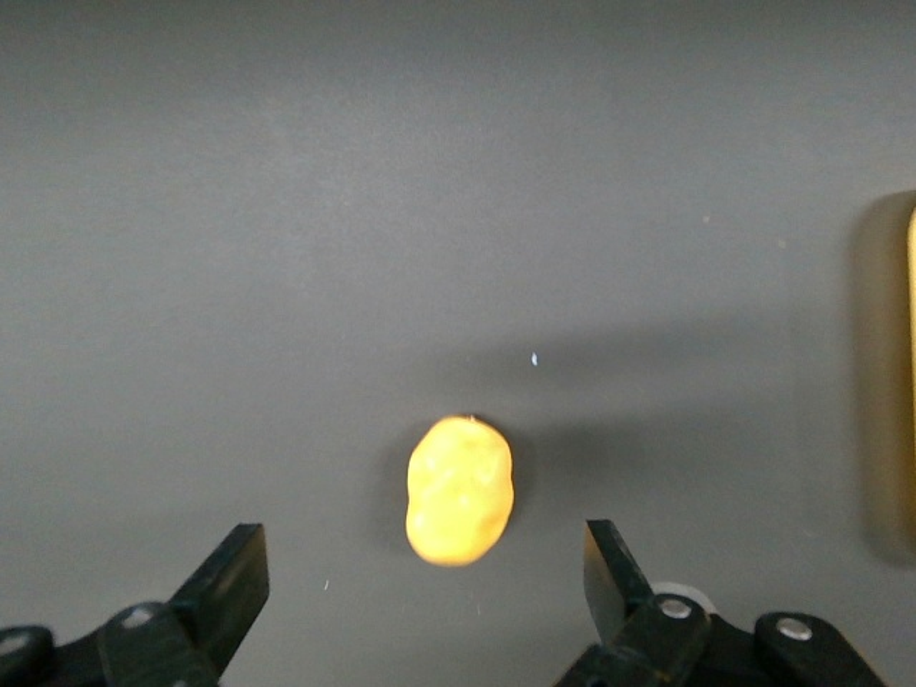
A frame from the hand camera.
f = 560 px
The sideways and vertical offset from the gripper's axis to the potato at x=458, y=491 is 1 cm to the right and 4 cm down.
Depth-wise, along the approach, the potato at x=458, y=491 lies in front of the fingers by 17 cm.
